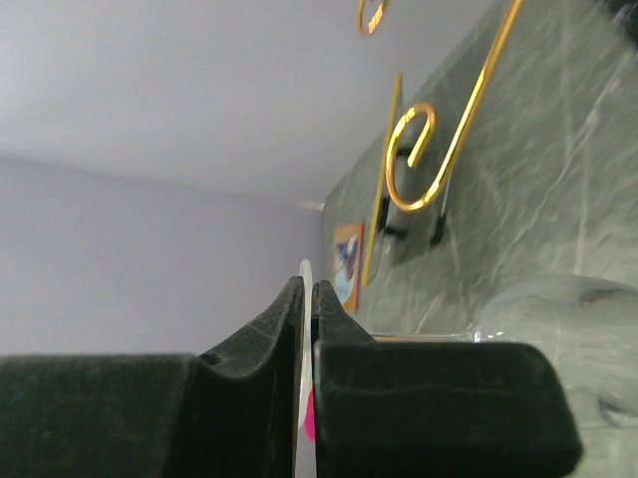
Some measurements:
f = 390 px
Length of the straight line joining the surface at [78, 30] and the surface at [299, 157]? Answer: 48.2 centimeters.
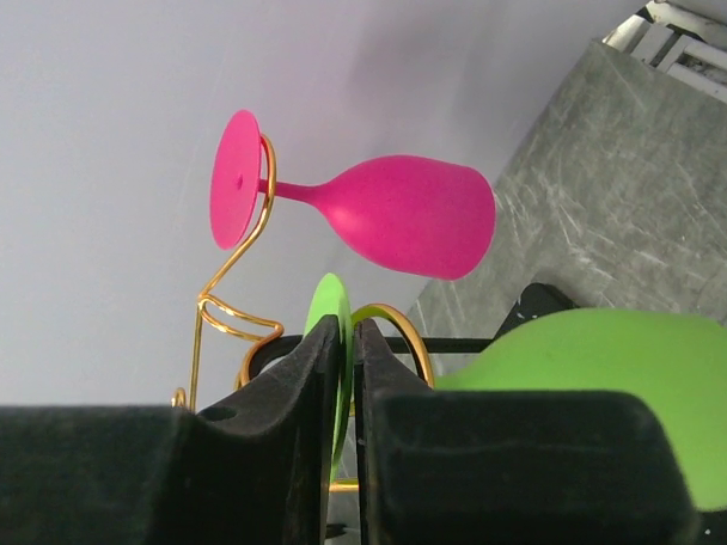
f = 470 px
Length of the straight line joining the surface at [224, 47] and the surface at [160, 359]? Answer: 31.8 centimeters.
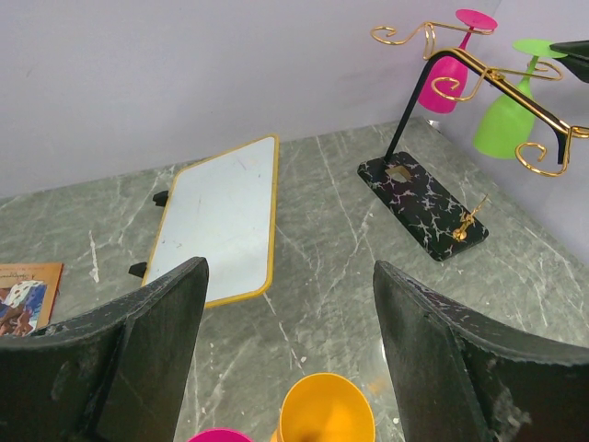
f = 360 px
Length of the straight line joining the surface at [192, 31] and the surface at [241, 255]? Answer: 35.4 centimeters.
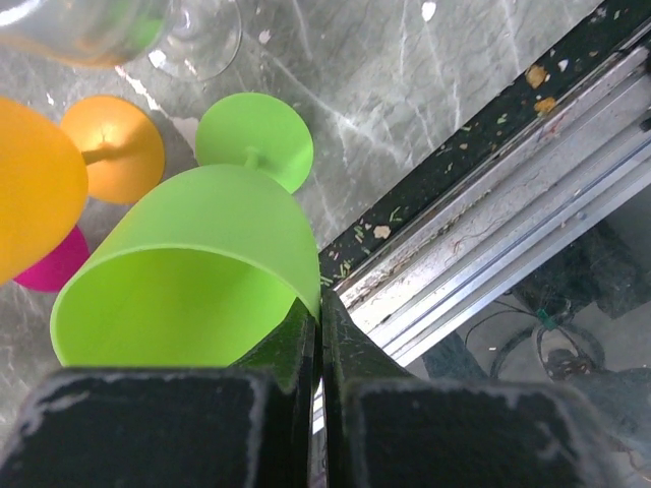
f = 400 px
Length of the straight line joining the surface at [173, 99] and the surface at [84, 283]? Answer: 18.9 centimeters.
